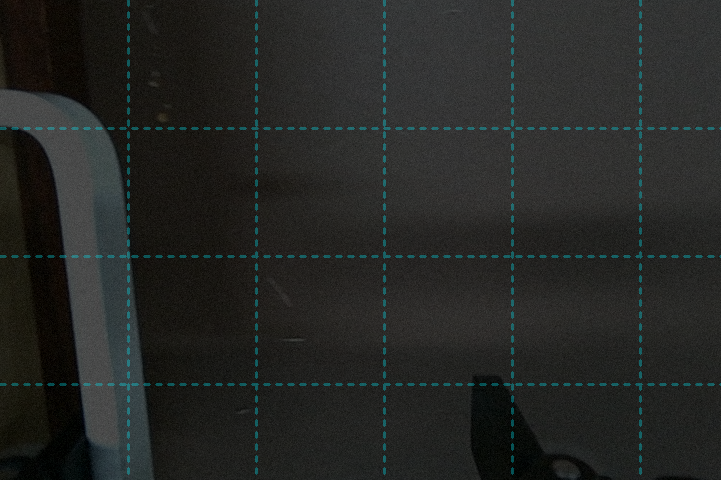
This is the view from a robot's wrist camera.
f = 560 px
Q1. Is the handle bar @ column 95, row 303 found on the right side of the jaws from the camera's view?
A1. No.

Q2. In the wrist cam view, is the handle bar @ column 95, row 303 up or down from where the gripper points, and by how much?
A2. Up by 4.2cm.

